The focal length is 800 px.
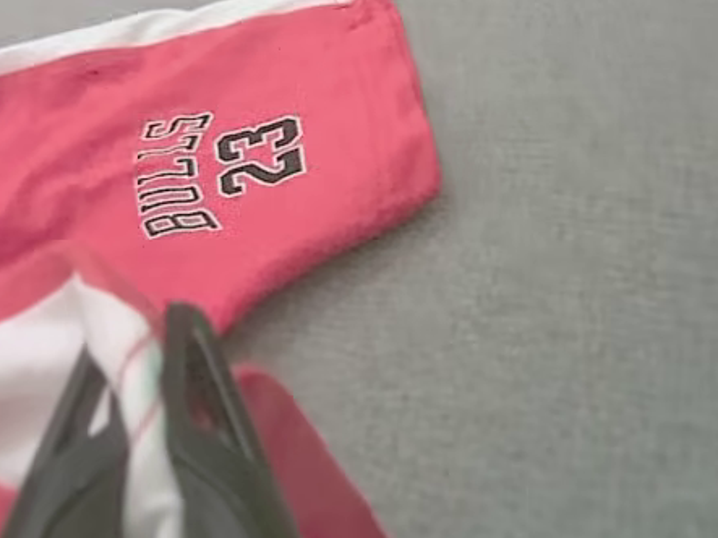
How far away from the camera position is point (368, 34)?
31.1cm

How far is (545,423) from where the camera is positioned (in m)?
0.225

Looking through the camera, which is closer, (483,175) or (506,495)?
(506,495)

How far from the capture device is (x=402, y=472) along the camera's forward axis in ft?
0.730

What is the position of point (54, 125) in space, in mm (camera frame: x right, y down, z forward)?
(-122, -59, 308)

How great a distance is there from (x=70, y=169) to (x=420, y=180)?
0.426 feet

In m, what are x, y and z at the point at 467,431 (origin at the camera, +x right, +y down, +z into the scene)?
(0.027, 0.043, 0.226)

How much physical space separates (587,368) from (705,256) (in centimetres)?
4.6

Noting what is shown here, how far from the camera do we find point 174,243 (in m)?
0.263

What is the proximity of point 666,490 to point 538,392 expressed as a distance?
3.6 cm

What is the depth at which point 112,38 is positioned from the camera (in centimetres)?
32.8

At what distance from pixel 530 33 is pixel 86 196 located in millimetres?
169

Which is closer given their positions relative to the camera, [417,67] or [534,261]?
[534,261]

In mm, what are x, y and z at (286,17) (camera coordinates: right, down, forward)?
(-29, -102, 325)

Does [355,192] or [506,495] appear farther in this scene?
[355,192]

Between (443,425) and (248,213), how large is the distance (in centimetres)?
9.2

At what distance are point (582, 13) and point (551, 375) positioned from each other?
14.3cm

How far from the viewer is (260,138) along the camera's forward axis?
289 millimetres

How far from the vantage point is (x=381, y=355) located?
240 mm

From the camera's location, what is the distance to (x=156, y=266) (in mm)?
256

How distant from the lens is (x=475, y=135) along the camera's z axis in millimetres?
280
